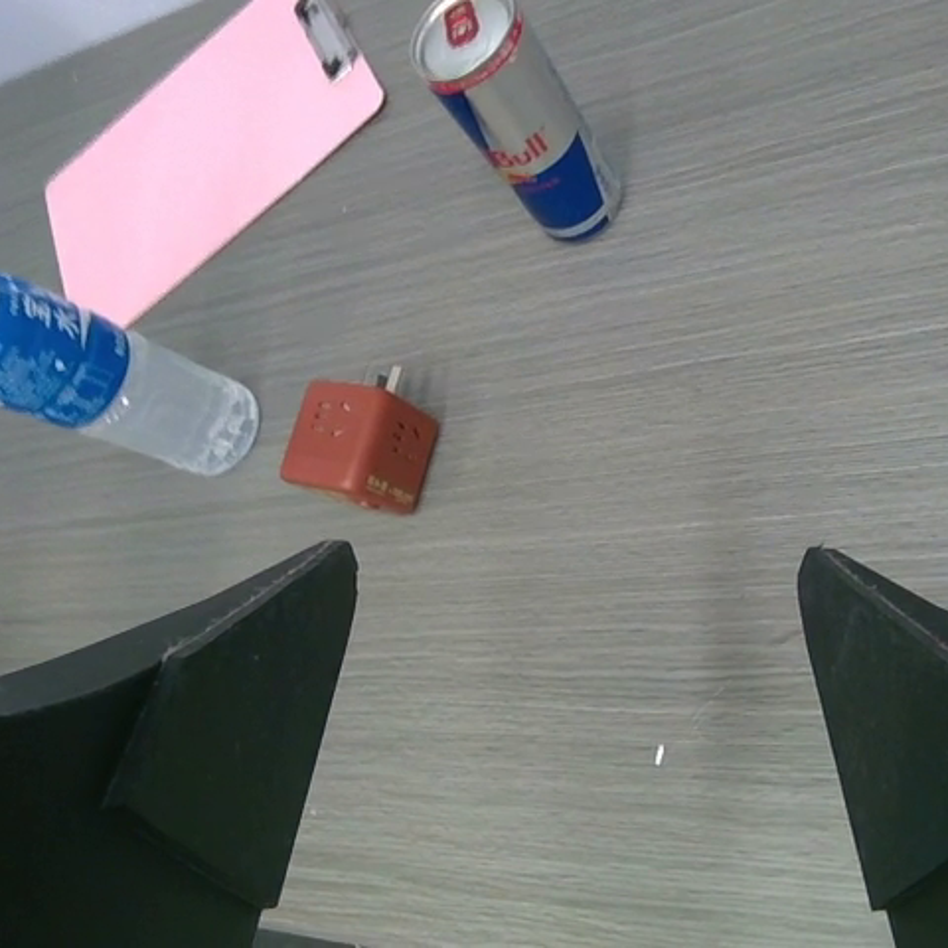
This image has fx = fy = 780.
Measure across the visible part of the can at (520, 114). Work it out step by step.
True size ≈ 4.8 cm
Endpoints: (474, 142), (564, 88)
Size in the image = √((564 - 474)² + (142 - 88)²) = 105 px
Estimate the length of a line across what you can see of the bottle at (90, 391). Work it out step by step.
True size ≈ 5.8 cm
Endpoints: (77, 429), (113, 326)
Size in the image = √((113 - 77)² + (429 - 326)²) = 109 px
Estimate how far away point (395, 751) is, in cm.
39.6
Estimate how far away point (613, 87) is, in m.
0.465
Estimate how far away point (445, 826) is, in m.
0.374
